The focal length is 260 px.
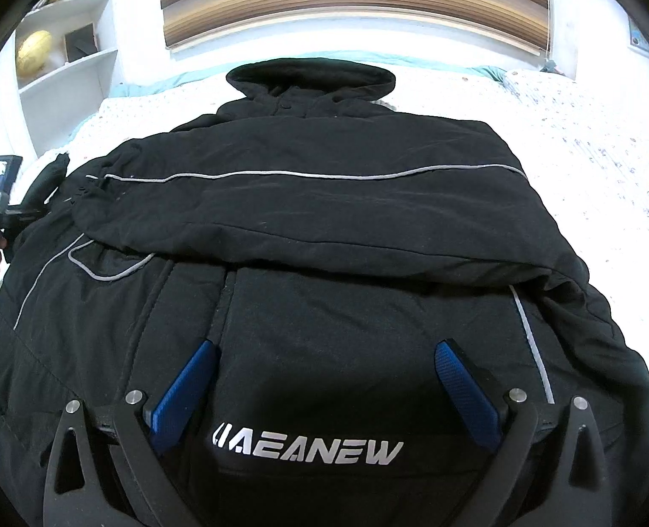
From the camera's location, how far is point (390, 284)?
0.437 ft

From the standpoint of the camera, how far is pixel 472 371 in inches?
3.07

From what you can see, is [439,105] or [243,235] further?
[439,105]

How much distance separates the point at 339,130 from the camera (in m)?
0.238

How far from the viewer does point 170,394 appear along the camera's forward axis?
68 millimetres

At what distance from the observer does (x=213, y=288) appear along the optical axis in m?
0.142

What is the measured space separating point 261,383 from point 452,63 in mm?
1000

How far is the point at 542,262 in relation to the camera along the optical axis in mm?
108

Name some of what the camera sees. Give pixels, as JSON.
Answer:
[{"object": "white floral bedspread", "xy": [582, 153]}]

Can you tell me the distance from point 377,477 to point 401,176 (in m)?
0.177

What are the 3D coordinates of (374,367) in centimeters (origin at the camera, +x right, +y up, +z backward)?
(2.2, -4.5, -10.7)

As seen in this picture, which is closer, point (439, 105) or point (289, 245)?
point (289, 245)

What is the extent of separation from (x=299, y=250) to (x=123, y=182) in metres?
0.213

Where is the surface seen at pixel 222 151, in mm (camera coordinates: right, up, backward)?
(-96, 106, -218)

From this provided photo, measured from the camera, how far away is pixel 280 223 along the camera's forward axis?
14.2 cm

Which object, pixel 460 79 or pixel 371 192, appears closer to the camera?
pixel 371 192

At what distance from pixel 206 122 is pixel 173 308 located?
0.297 meters

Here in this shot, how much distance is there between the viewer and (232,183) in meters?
0.182
